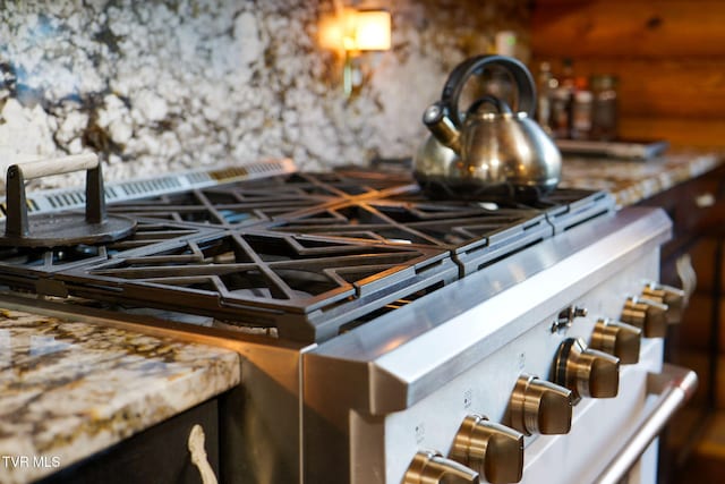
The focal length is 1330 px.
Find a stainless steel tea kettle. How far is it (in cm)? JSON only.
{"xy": [487, 142], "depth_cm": 195.2}
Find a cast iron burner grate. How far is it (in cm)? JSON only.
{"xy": [265, 278], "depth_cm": 149.7}
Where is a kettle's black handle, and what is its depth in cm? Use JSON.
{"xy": [476, 66], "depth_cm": 195.6}
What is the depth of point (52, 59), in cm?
190.9
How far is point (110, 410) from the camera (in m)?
1.27
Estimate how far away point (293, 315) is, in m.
1.38
